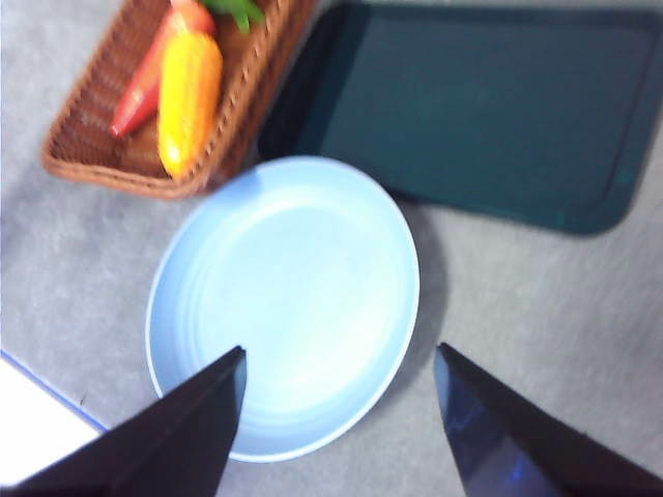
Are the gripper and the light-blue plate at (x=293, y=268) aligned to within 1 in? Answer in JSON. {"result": false}
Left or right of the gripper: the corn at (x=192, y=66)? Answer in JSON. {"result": "left"}
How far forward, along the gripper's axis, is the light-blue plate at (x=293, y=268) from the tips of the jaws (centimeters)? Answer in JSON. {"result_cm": 19.9}
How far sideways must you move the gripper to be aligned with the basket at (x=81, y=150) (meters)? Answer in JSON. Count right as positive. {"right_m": -0.220}
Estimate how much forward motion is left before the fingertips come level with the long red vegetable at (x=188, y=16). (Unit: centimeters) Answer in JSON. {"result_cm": 35.5}
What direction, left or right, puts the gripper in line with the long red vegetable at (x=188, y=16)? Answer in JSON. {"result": "left"}
